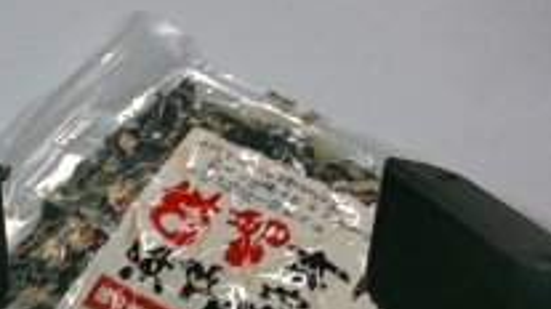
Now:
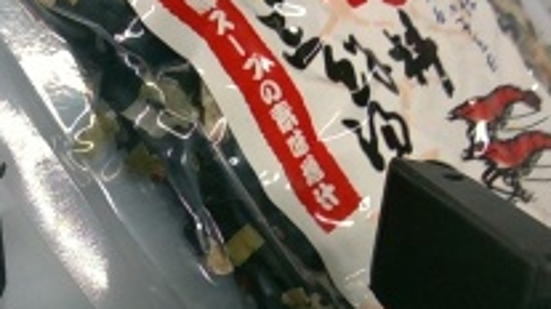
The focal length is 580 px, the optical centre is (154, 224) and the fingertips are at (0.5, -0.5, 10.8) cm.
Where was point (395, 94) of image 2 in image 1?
out of view
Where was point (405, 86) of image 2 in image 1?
[312, 297]
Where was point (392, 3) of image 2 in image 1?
[281, 244]
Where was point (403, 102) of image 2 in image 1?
out of view
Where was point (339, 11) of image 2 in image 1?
[249, 273]
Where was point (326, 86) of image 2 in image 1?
out of view
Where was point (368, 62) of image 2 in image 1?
[281, 298]
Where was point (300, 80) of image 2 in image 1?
out of view
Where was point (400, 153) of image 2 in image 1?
out of view
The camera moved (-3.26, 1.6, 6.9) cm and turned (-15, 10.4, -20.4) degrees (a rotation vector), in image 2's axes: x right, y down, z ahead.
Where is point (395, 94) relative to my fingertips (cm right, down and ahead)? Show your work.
Same point in image 1: out of view, so can't triangulate
Depth ≈ 11.5 cm
Right of the camera = (x − centre x) × depth / focal length = (395 − 154) × 11.5 / 580 = 4.8 cm
Down from the camera = (y − centre y) × depth / focal length = (94 − 224) × 11.5 / 580 = -2.6 cm
From the fingertips = (right, down, depth) − fingertips = (4.8, -2.6, 11.5) − (0.5, -0.5, 10.8) = (4.3, -2.1, 0.7) cm
Between the fingers? no
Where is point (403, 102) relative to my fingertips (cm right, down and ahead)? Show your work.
Same point in image 1: out of view, so can't triangulate
Depth ≈ 11.6 cm
Right of the camera = (x − centre x) × depth / focal length = (403 − 154) × 11.6 / 580 = 5.0 cm
Down from the camera = (y − centre y) × depth / focal length = (102 − 224) × 11.6 / 580 = -2.4 cm
From the fingertips = (right, down, depth) − fingertips = (5.0, -2.4, 11.6) − (0.5, -0.5, 10.8) = (4.5, -1.9, 0.8) cm
Between the fingers? maybe
